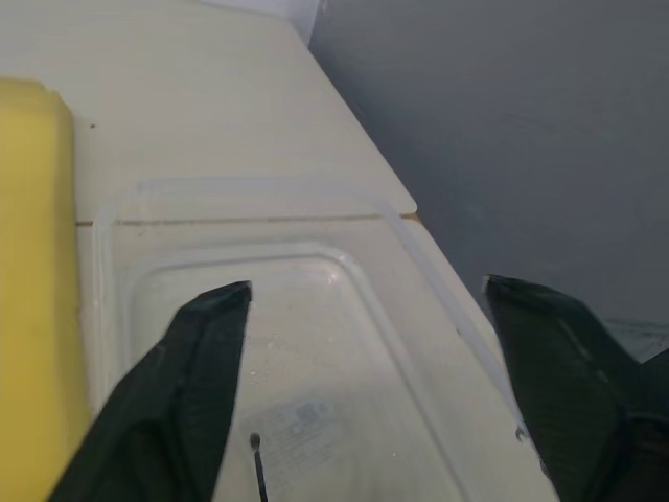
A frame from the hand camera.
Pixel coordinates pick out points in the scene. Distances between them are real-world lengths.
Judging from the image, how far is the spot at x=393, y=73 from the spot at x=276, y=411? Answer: Estimated: 0.379 meters.
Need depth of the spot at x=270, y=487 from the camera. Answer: Approximately 0.166 meters.
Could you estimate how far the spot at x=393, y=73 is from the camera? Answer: Maybe 0.442 meters.
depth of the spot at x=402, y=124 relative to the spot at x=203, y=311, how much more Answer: The spot at x=402, y=124 sits 0.361 meters further back.
